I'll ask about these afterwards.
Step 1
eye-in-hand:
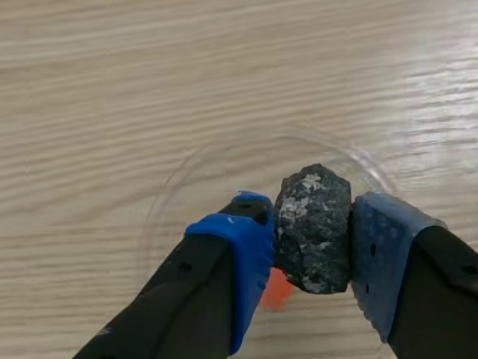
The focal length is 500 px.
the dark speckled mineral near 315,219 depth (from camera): 136 mm.
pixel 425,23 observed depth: 176 mm.
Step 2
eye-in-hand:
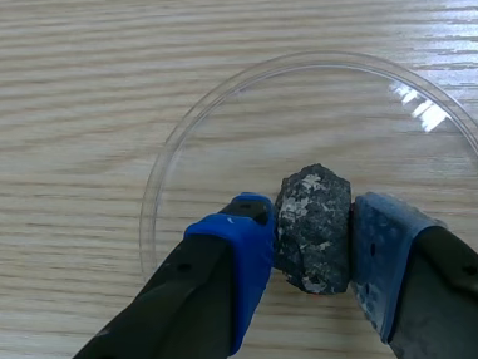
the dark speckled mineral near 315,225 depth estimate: 132 mm.
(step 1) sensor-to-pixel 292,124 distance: 176 mm.
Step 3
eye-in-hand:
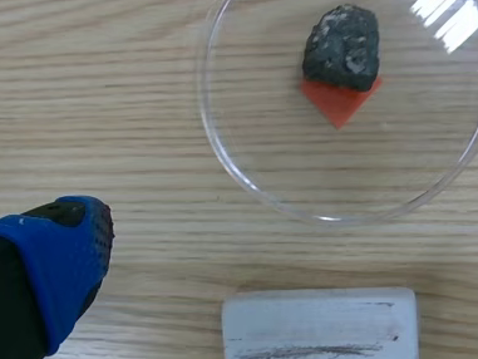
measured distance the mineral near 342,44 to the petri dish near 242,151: 47 mm.
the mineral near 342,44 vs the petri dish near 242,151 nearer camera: The mineral.
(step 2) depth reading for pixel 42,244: 141 mm.
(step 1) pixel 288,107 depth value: 178 mm.
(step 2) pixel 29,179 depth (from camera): 143 mm.
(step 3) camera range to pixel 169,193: 174 mm.
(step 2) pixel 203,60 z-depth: 137 mm.
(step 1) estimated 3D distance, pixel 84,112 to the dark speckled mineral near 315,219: 104 mm.
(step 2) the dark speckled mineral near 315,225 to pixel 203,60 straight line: 54 mm.
